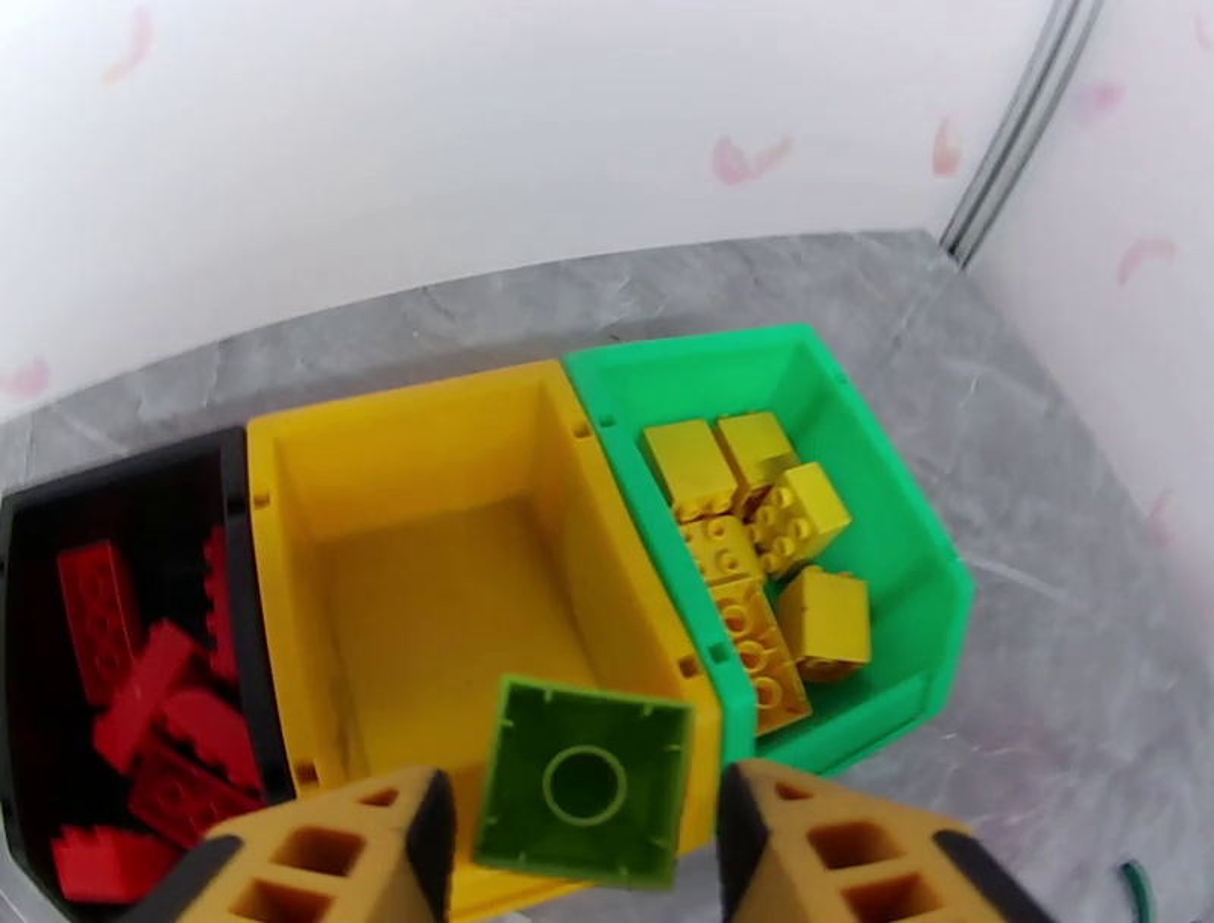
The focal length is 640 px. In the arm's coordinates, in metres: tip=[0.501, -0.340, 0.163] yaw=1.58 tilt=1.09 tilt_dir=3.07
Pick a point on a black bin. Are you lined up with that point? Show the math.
Black bin: pixel (106, 478)
Going straight down, the gripper lands at: (529, 828)
Offset right in the picture ~ -0.167 m
Offset up in the picture ~ 0.091 m
Picture right, in the arm's axes = (cos(yaw), sin(yaw)) = (cos(1.58), sin(1.58)) = (-0.009, 1.000)
Picture up, in the arm's axes = (-sin(yaw), cos(yaw)) = (-1.000, -0.009)
Move = offset right * picture right + offset up * picture up = -0.167 * (-0.009, 1.000) + 0.091 * (-1.000, -0.009) = (-0.089, -0.168) m
Goal = tip + move = (0.501, -0.340) + (-0.089, -0.168) = (0.412, -0.508) m
Distance to move = sqrt((-0.089)**2 + (-0.168)**2) = 0.190 m
Lined up (within 0.02 m)? 0.190 >= 0.02, so no
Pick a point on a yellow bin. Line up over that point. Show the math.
Yellow bin: pixel (410, 410)
Going straight down, the gripper lands at: (529, 828)
Offset right in the picture ~ -0.054 m
Offset up in the picture ~ 0.133 m
Picture right, in the arm's axes = (cos(yaw), sin(yaw)) = (cos(1.58), sin(1.58)) = (-0.009, 1.000)
Picture up, in the arm's axes = (-sin(yaw), cos(yaw)) = (-1.000, -0.009)
Move = offset right * picture right + offset up * picture up = -0.054 * (-0.009, 1.000) + 0.133 * (-1.000, -0.009) = (-0.133, -0.055) m
Goal = tip + move = (0.501, -0.340) + (-0.133, -0.055) = (0.368, -0.395) m
Distance to move = sqrt((-0.133)**2 + (-0.055)**2) = 0.144 m
Lined up already (within 0.02 m)? 0.144 >= 0.02, so no
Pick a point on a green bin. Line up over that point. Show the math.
Green bin: pixel (896, 515)
Going straight down, the gripper lands at: (529, 828)
Offset right in the picture ~ 0.138 m
Offset up in the picture ~ 0.110 m
Picture right, in the arm's axes = (cos(yaw), sin(yaw)) = (cos(1.58), sin(1.58)) = (-0.009, 1.000)
Picture up, in the arm's axes = (-sin(yaw), cos(yaw)) = (-1.000, -0.009)
Move = offset right * picture right + offset up * picture up = 0.138 * (-0.009, 1.000) + 0.110 * (-1.000, -0.009) = (-0.111, 0.137) m
Goal = tip + move = (0.501, -0.340) + (-0.111, 0.137) = (0.390, -0.203) m
Distance to move = sqrt((-0.111)**2 + 0.137**2) = 0.176 m
Lined up already (within 0.02 m)? 0.176 >= 0.02, so no
